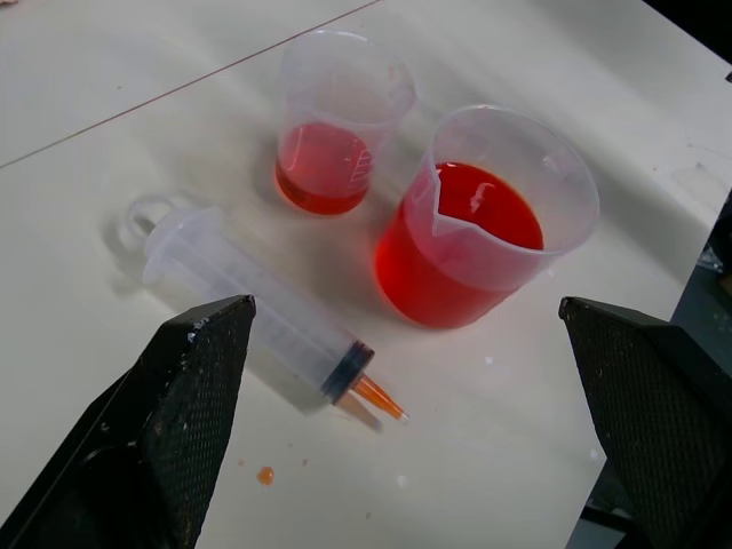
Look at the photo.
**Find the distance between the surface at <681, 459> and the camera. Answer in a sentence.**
It's about 0.065 meters away.

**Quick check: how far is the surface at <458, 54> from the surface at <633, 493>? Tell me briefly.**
0.455 meters or so.

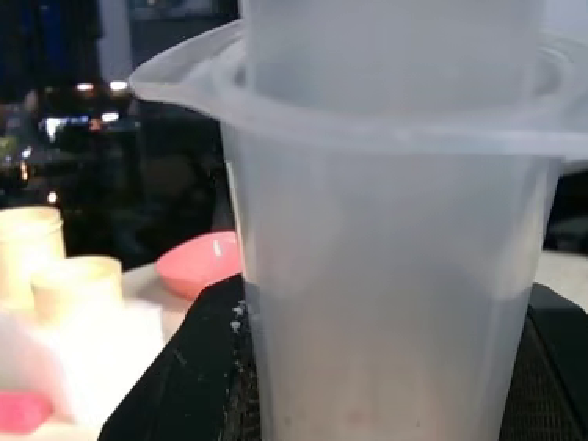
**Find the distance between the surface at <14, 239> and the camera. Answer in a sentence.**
It's about 0.455 meters away.

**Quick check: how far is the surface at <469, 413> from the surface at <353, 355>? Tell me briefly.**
0.017 meters or so.

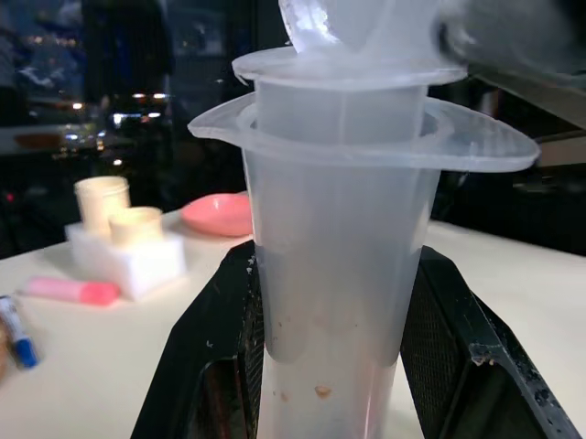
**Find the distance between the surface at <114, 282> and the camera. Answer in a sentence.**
It's about 0.438 meters away.

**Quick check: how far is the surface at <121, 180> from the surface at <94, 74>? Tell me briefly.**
0.622 meters or so.

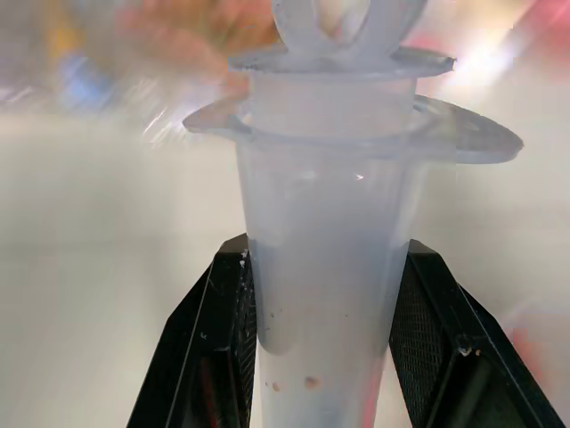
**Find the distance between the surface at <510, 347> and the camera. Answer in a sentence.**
It's about 0.060 meters away.

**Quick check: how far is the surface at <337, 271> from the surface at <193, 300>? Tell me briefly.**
0.029 meters or so.

